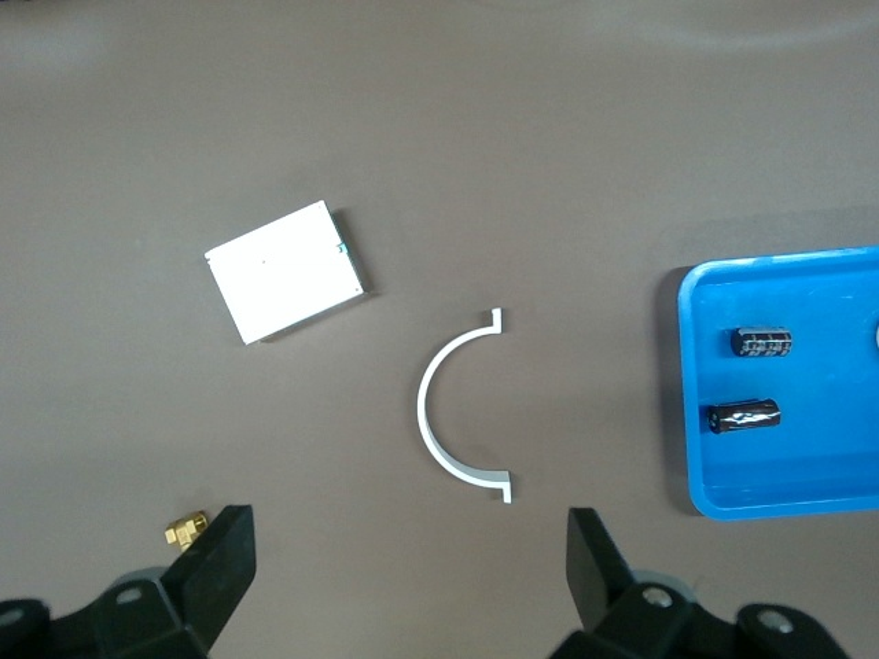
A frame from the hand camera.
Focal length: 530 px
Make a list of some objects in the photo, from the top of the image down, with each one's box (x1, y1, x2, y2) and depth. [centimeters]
white box: [205, 200, 364, 345], 52.0 cm
blue plastic tray: [678, 247, 879, 520], 56.0 cm
white curved plastic bracket: [416, 308, 512, 504], 54.9 cm
black cylindrical capacitor: [731, 328, 792, 357], 52.7 cm
black cylindrical capacitor: [707, 400, 781, 434], 53.1 cm
brass fitting: [165, 511, 209, 552], 55.6 cm

